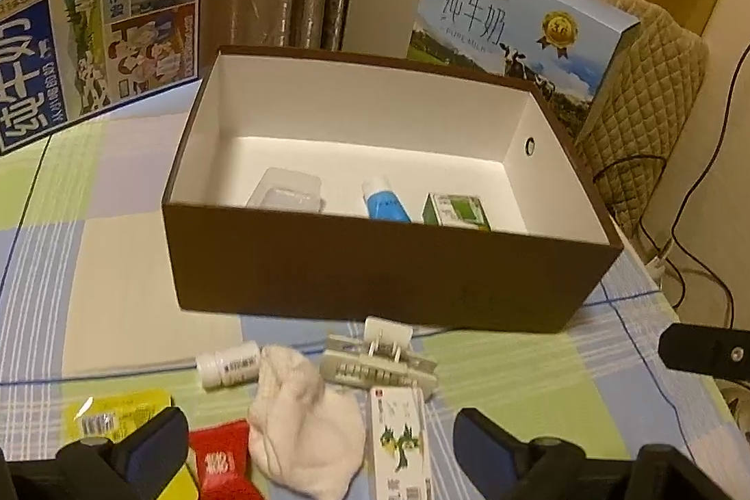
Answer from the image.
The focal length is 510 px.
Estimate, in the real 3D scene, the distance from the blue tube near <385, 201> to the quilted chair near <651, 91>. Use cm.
About 68.2 cm.

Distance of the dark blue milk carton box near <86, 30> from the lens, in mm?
463 mm from the camera.

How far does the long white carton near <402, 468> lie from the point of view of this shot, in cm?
Depth: 32.1 cm.

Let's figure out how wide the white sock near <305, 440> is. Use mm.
Around 86 mm across.

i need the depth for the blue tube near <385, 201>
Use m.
0.478 m, roughly.

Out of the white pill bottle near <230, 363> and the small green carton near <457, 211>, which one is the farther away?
The small green carton is deeper.

